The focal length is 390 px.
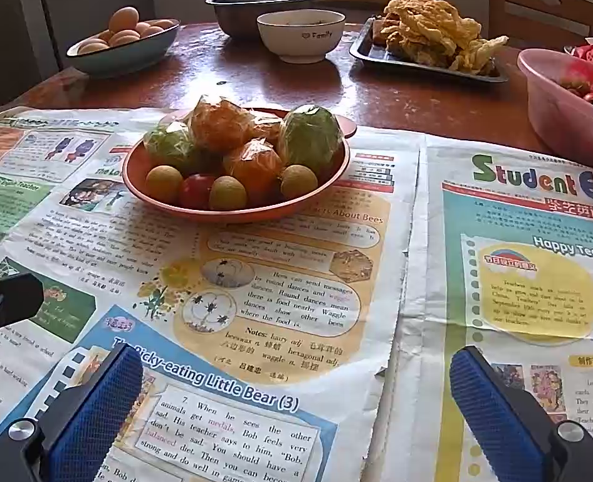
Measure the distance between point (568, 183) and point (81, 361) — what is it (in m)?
0.357

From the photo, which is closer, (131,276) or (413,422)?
(413,422)

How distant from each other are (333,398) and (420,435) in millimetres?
42

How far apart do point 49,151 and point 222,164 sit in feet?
0.742

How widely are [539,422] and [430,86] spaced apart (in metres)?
0.417

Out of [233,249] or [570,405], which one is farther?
[233,249]

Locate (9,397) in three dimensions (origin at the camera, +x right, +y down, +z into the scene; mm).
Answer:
(-151, 82, 148)

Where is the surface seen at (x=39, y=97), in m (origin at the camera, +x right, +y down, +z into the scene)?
(-0.398, -0.224, 0.469)

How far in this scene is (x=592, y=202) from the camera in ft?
0.788

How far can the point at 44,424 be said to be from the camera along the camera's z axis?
6.6 cm

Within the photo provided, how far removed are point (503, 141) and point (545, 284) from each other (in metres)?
0.175

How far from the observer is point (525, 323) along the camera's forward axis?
0.177 m

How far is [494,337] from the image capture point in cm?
17.3

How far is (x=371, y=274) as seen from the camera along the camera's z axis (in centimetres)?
20.7

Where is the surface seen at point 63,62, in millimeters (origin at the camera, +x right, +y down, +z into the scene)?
(-606, -466, 791)

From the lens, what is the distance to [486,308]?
18.7 cm

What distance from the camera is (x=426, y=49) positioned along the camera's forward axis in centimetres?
43.4

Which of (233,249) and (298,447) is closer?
(298,447)

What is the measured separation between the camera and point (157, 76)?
460 mm

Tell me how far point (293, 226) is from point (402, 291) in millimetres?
79

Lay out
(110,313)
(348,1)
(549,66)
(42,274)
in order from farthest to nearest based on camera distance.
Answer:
(348,1) → (549,66) → (42,274) → (110,313)

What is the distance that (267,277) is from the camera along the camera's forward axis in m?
0.206

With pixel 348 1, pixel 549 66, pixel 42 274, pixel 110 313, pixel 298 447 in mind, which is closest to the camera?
pixel 298 447
